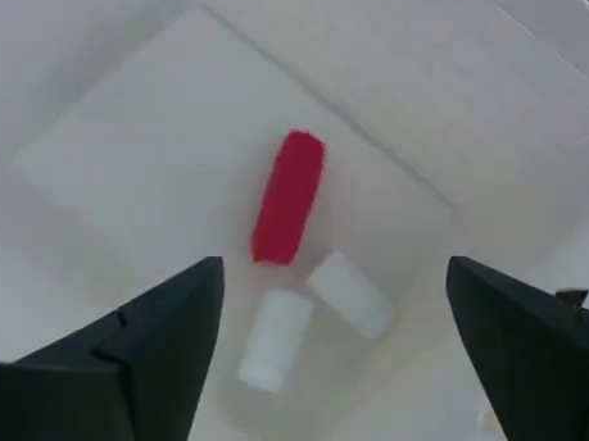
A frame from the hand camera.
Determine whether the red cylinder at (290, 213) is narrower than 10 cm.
yes
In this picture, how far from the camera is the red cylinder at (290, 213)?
34.7 cm
